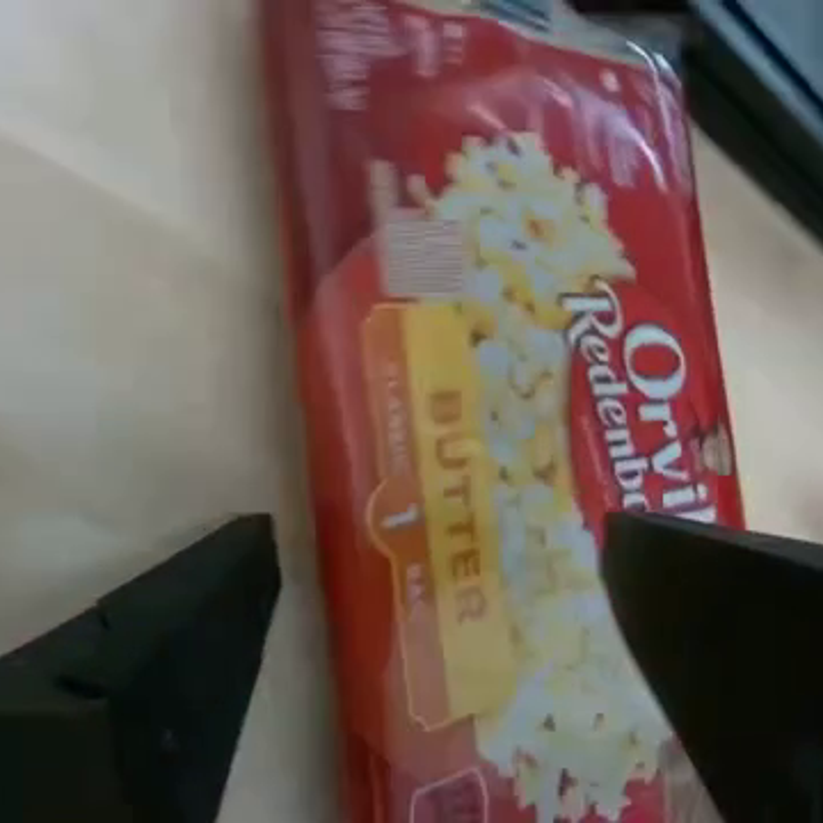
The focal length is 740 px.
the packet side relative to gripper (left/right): right
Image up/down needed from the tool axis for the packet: up
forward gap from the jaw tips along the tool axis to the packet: 0.7 inches
